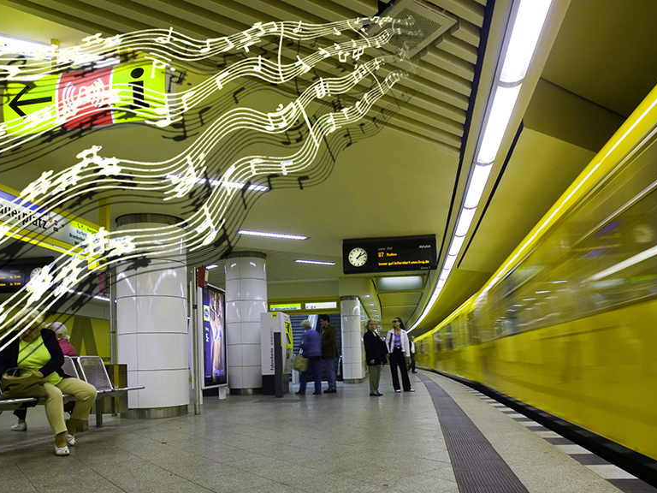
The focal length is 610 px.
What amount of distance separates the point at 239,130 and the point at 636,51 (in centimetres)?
456

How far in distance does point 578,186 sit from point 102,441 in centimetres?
564

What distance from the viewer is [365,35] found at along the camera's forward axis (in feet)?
16.3

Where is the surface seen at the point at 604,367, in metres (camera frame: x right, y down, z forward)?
(2.05, 0.90, 4.50)

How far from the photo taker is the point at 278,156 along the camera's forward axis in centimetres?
800

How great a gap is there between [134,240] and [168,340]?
5.50ft

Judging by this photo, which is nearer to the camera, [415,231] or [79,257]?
[79,257]

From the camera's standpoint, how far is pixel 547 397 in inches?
261

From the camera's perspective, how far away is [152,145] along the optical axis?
721cm

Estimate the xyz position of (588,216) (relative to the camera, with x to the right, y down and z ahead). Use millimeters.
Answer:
(2053, -240, 4774)

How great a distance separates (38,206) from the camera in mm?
7027

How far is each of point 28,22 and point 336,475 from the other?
4123 mm

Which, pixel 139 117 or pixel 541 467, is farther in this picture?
pixel 139 117

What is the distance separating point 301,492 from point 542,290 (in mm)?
3952

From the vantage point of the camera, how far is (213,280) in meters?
21.5

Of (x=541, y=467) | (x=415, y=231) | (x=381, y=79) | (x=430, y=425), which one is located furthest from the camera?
(x=415, y=231)

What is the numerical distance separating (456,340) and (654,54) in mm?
13438

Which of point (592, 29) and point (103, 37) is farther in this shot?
point (592, 29)

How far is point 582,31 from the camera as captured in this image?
6.50 metres

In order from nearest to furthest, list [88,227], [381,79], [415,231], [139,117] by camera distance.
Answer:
[139,117] < [381,79] < [88,227] < [415,231]

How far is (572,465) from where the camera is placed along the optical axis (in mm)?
3925

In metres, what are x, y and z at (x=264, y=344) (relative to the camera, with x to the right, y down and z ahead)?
(-1.55, 2.39, 14.80)

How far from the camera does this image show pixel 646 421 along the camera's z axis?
12.0 feet
